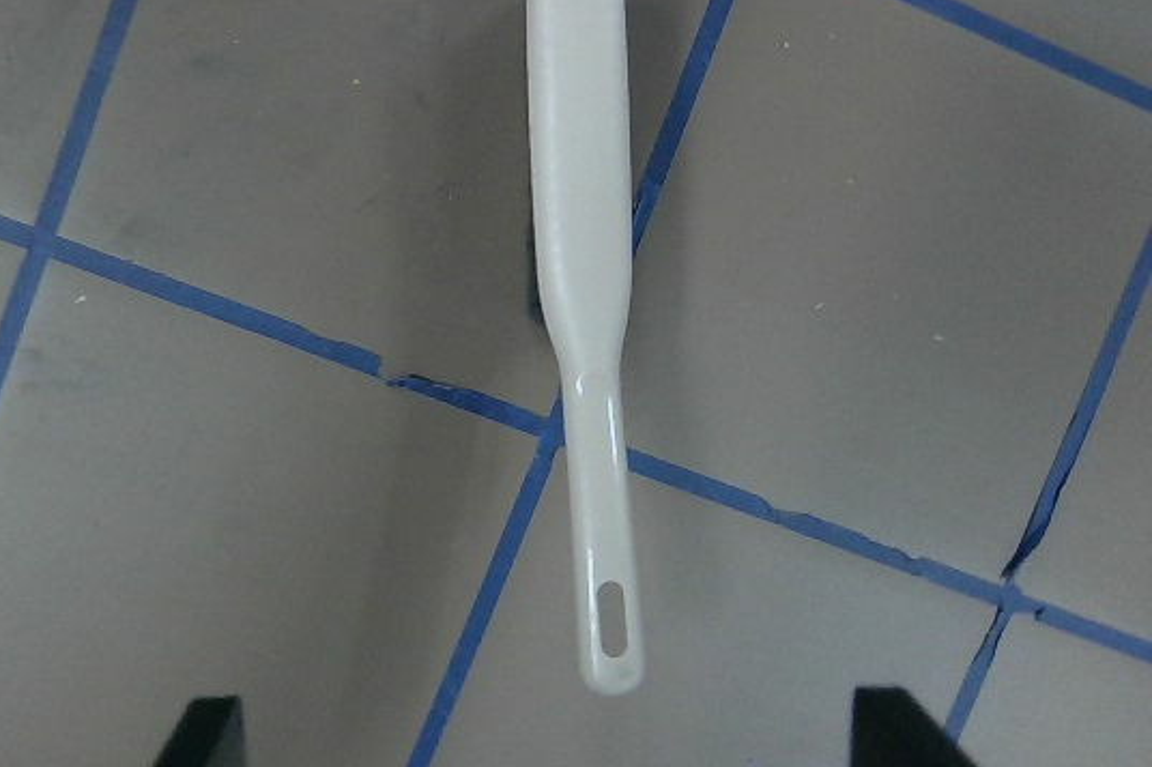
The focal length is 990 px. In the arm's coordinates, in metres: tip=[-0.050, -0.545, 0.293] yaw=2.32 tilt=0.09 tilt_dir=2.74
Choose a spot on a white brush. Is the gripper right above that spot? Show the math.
White brush: pixel (577, 20)
Going straight down, the gripper lands at: (445, 448)
Offset right in the picture ~ 0.050 m
Offset up in the picture ~ 0.173 m
Picture right, in the arm's axes = (cos(yaw), sin(yaw)) = (cos(2.32), sin(2.32)) = (-0.681, 0.732)
Picture up, in the arm's axes = (-sin(yaw), cos(yaw)) = (-0.732, -0.681)
Move = offset right * picture right + offset up * picture up = 0.050 * (-0.681, 0.732) + 0.173 * (-0.732, -0.681) = (-0.161, -0.081) m
Goal = tip + move = (-0.050, -0.545) + (-0.161, -0.081) = (-0.211, -0.626) m
Length of the move = sqrt((-0.161)**2 + (-0.081)**2) = 0.180 m
Lined up (within 0.02 m)? 0.180 >= 0.02, so no
